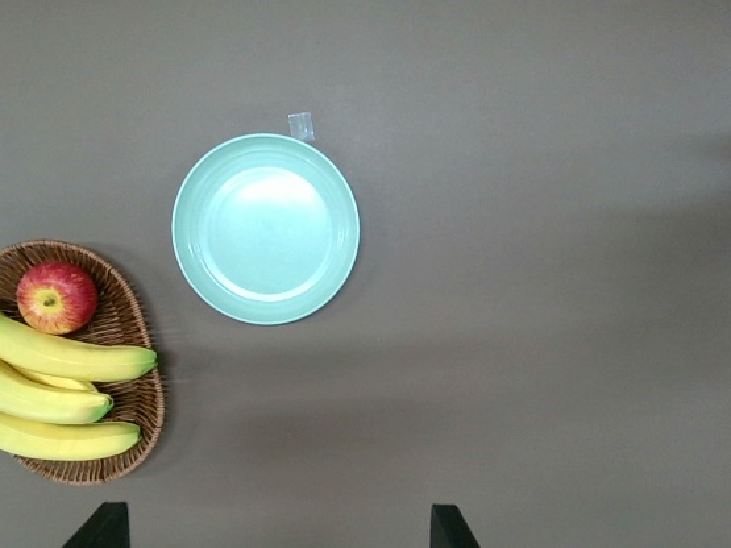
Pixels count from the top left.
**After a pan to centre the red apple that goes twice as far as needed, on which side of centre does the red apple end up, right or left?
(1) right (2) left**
1

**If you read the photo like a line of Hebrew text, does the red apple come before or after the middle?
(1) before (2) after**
2

